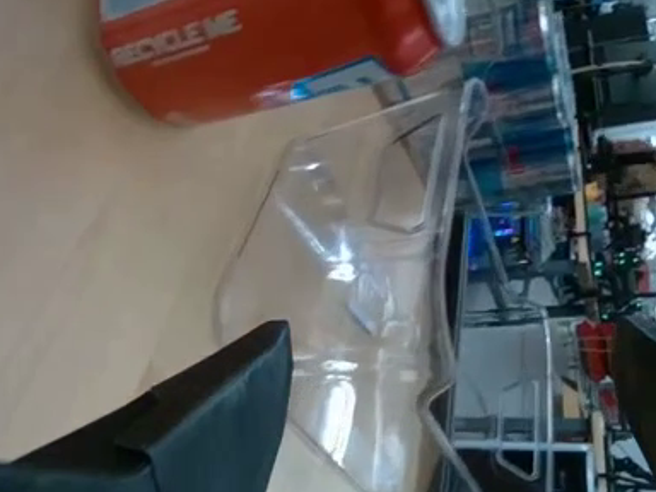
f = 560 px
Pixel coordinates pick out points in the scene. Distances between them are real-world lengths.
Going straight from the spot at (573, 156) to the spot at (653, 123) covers 3351 mm.
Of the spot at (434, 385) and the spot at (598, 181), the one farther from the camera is the spot at (598, 181).
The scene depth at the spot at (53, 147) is 191 mm.
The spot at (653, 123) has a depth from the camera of 3231 mm.
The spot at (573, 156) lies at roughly 484 mm from the camera.
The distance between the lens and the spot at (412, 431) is 427 mm.
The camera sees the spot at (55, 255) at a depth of 187 mm.
